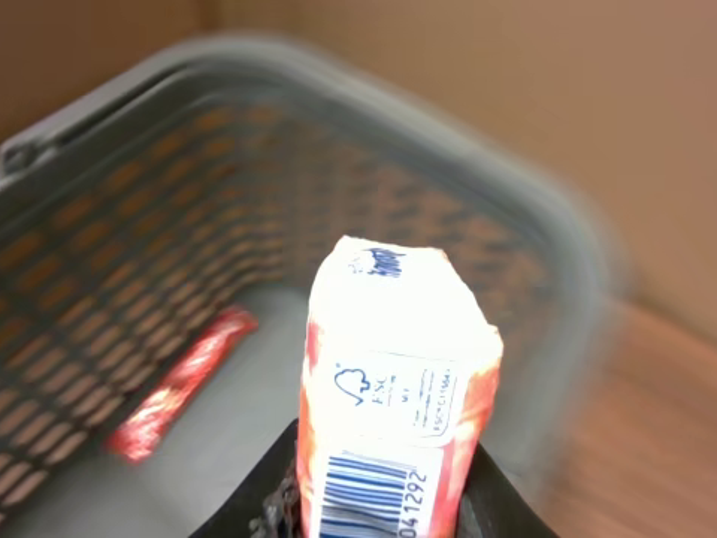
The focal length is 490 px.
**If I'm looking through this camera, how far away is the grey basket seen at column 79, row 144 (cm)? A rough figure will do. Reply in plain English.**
Depth: 27 centimeters.

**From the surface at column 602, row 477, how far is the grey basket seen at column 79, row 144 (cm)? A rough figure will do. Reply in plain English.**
I'd say 51 centimeters.

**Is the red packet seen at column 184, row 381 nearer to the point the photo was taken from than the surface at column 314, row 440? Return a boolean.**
False

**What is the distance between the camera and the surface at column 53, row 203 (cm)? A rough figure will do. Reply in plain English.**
About 27 centimeters from the camera.

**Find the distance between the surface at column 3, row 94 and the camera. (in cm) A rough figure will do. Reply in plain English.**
Looks like 43 centimeters.

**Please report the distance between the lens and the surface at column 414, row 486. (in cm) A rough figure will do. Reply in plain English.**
It's roughly 6 centimeters from the lens.

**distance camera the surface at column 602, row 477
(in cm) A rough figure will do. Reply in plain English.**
About 46 centimeters.

